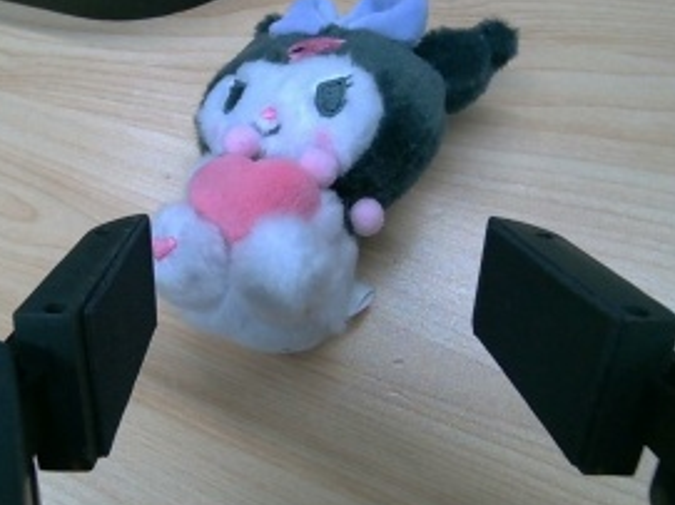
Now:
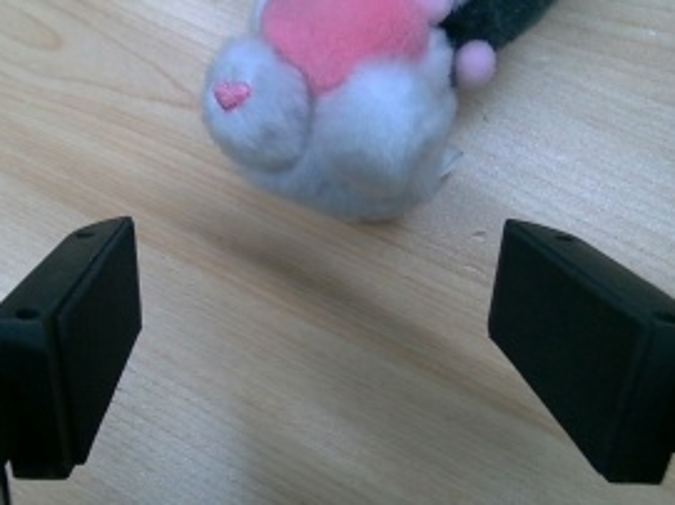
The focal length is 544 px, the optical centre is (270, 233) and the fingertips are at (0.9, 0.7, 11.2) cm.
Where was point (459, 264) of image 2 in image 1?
[383, 391]
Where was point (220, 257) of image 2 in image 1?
[167, 395]
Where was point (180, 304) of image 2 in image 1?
[130, 443]
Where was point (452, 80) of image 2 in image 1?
[348, 229]
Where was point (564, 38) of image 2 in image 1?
[452, 194]
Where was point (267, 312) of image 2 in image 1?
[210, 446]
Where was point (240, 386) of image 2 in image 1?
out of view
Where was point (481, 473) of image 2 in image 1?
out of view
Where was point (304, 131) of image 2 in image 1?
[223, 274]
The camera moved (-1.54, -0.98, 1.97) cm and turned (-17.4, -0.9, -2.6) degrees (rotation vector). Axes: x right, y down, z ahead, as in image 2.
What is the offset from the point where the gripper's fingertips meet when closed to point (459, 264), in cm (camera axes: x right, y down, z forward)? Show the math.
In image 1: (383, 391)
Lens distortion: small
Corrected for the turn = (383, 391) rotated by (17.4, 0.9, 2.6) degrees = (384, 227)
Shift in x = 384 - 459 = -75 px
Pixels from centre = 384 - 270 = 114 px
Depth = (focal length * move right - pixels from centre * move ahead) / shift = (544 * (-1.54) - 114 * 1.97) / (-75) = (-837.76 - 224.58) / (-75) = -1062.34 / (-75) = 14.2 cm
Right of the camera = (x - centre x) * depth / focal length = (459 - 270) * 14.2 / 544 = 4.9 cm
Down from the camera = (y - centre y) * depth / focal length = (264 - 233) * 14.2 / 544 = 0.8 cm
Offset = (right, down, depth) - fingertips = (4.9, 0.8, 14.2) - (0.9, 0.7, 11.2) = (4.0, 0.1, 3.0) cm
Would closing now pinch that exact spot? no
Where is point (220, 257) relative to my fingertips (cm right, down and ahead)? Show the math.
In image 1: (167, 395)
Lens distortion: small
Corrected for the turn = (167, 395) rotated by (17.4, 0.9, 2.6) degrees = (177, 221)
Shift in x = 177 - 220 = -43 px
Pixels from centre = 177 - 270 = -93 px
Depth = (focal length * move right - pixels from centre * move ahead) / shift = (544 * (-1.54) - (-93) * 1.97) / (-43) = (-837.76 - (-183.21)) / (-43) = -654.55 / (-43) = 15.2 cm
Right of the camera = (x - centre x) * depth / focal length = (220 - 270) * 15.2 / 544 = -1.4 cm
Down from the camera = (y - centre y) * depth / focal length = (257 - 233) * 15.2 / 544 = 0.7 cm
Offset = (right, down, depth) - fingertips = (-1.4, 0.7, 15.2) - (0.9, 0.7, 11.2) = (-2.3, 0.0, 4.0) cm
Would closing now pinch that exact spot? no
